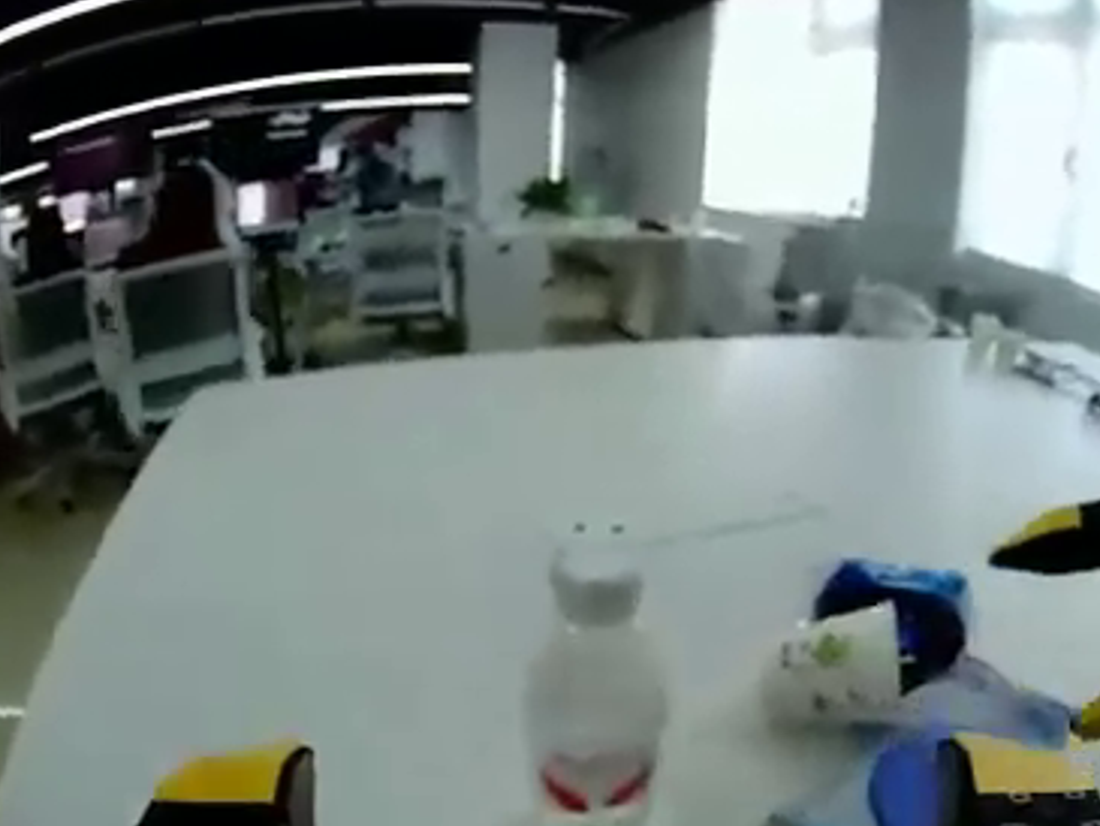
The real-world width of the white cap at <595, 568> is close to 3.0 cm.
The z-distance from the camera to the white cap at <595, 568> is 21.0 cm.
